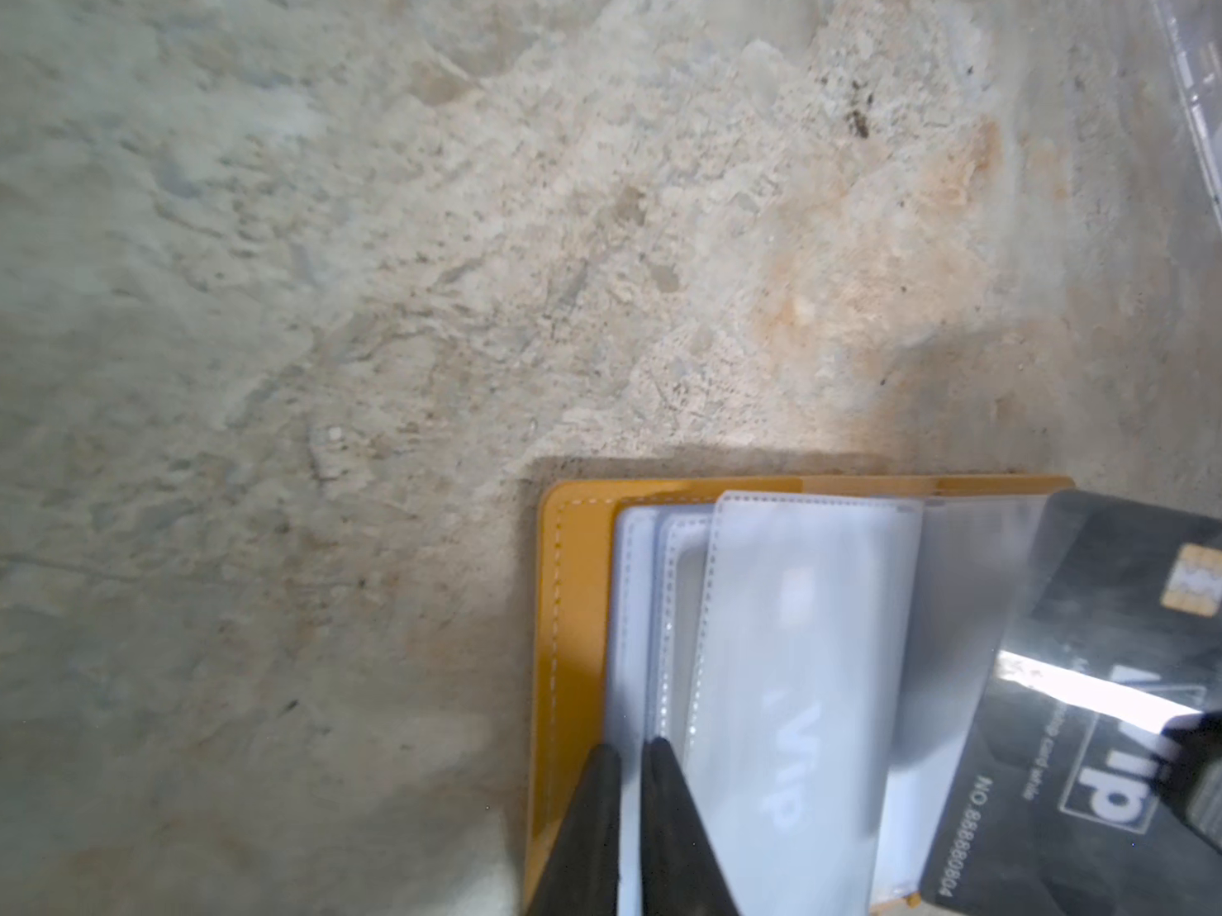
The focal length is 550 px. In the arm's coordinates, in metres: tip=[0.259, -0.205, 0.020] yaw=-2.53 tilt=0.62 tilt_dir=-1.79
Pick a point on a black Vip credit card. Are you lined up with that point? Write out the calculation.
Black Vip credit card: at (1136, 609)
Going straight down, the gripper lands at: (615, 735)
Gap right in the image ~ 0.088 m
Gap up in the image ~ 0.021 m
Image right, in the arm's axes = (cos(yaw), sin(yaw)) = (cos(-2.53), sin(-2.53)) = (-0.819, -0.574)
Image up, in the arm's axes = (-sin(yaw), cos(yaw)) = (0.574, -0.819)
Move = gap right * image right + gap up * image up = 0.088 * (-0.819, -0.574) + 0.021 * (0.574, -0.819) = (-0.060, -0.068) m
Target = tip + move = (0.259, -0.205) + (-0.060, -0.068) = (0.199, -0.273) m
Distance to move = sqrt((-0.060)**2 + (-0.068)**2) = 0.091 m
Lined up (within 0.02 m)? 0.091 >= 0.02, so no
